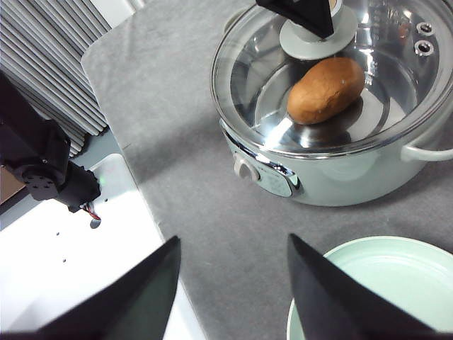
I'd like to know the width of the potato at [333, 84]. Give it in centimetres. Just about 6.0 centimetres.
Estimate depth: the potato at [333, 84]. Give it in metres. The potato at [333, 84] sits about 0.348 metres away.
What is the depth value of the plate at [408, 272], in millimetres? Roughly 328 millimetres from the viewpoint.
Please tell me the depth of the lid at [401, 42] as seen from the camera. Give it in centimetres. The depth is 34.7 centimetres.
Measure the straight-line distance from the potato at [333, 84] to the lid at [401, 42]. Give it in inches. They're about 3.4 inches apart.
